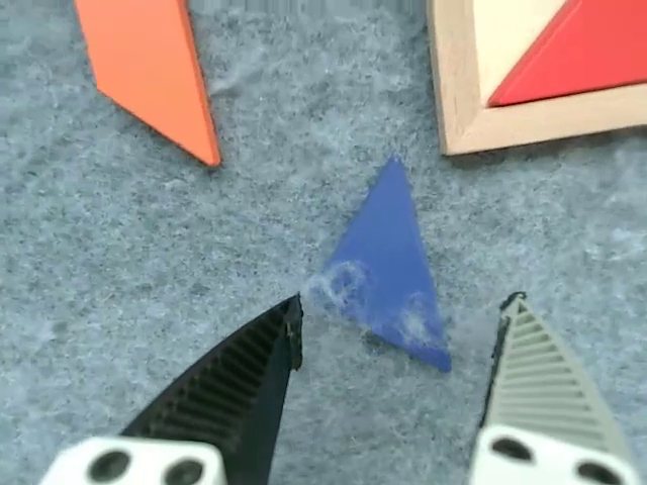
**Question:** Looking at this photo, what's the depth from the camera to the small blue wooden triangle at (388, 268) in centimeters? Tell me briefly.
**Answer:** I'd estimate 13.0 centimeters.

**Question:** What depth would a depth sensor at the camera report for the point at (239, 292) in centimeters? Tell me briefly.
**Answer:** About 14.0 centimeters.

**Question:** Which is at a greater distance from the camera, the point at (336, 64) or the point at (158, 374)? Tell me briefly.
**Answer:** the point at (158, 374)

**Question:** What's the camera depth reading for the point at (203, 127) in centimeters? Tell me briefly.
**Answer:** The point at (203, 127) sits about 11.8 centimeters away.

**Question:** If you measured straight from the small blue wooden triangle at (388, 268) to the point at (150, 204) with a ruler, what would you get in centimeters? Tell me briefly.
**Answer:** Approximately 7.2 centimeters.

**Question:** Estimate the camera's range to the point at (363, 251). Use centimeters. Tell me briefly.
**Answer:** Maybe 13.0 centimeters.

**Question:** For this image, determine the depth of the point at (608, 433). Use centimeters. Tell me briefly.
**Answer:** Maybe 7.7 centimeters.

